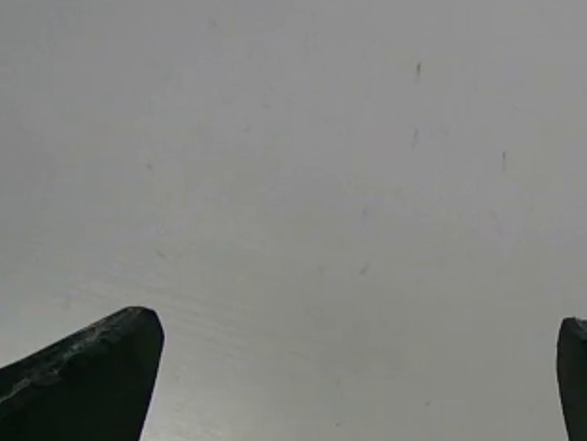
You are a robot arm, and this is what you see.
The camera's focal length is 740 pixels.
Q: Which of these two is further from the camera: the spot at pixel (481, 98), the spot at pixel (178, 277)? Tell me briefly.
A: The more distant is the spot at pixel (481, 98).
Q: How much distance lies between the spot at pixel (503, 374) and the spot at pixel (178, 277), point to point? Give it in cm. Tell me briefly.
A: Roughly 19.7 cm in a straight line.
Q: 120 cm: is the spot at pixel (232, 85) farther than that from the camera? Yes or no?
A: no
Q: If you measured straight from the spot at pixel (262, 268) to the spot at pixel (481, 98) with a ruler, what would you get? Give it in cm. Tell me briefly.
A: Approximately 20.2 cm.
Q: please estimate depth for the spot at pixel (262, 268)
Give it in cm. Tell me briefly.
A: Approximately 42.8 cm.
